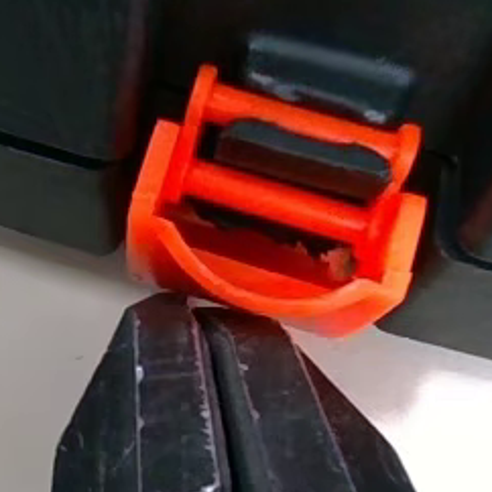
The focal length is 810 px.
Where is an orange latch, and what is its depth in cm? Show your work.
Location: (255, 242)
Endpoints: (144, 165), (417, 244)
Size in the image = sqrt((417 - 144)^2 + (244 - 165)^2) = 284 px
Real size: about 2.8 cm
Distance = focal length * real size / size in the image = 810 * 2.8 / 284 = 8.0 cm
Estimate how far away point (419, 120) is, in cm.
7.7
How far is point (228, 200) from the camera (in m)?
0.081
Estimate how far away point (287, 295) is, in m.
0.083
